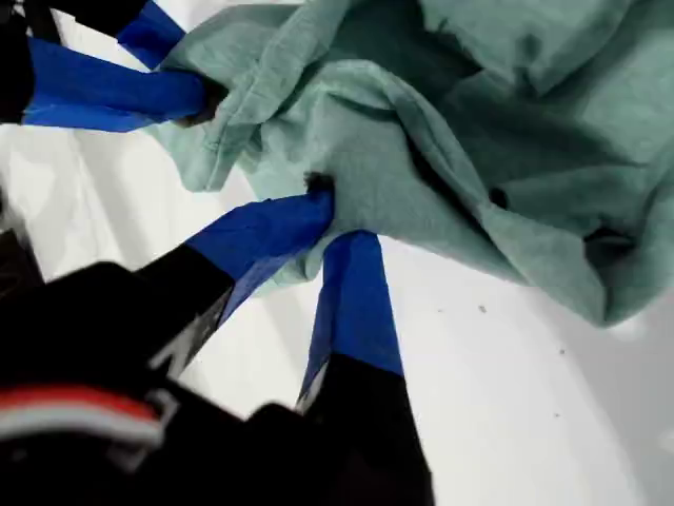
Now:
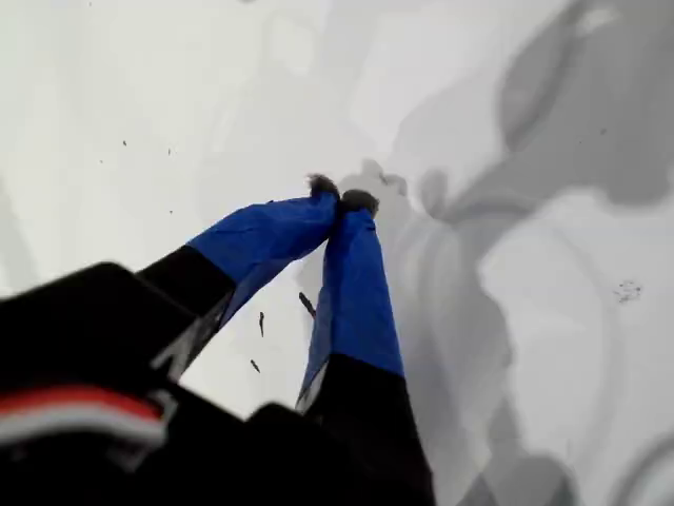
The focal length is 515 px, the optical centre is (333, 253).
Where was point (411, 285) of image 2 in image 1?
out of view
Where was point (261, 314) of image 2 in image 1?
out of view
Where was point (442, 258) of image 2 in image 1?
out of view
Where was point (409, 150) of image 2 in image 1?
out of view
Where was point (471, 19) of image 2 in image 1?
out of view
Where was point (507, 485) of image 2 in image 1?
out of view
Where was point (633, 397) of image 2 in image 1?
out of view
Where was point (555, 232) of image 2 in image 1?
out of view
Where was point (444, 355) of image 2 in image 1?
out of view
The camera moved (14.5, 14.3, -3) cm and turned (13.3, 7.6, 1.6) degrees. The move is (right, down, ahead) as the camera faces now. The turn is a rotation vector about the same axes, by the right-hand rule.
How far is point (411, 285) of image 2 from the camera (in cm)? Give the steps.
Same point in image 1: out of view, so can't triangulate
Estimated depth ≈ 19.3 cm
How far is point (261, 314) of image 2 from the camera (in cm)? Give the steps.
Same point in image 1: out of view, so can't triangulate
Estimated depth ≈ 24.2 cm
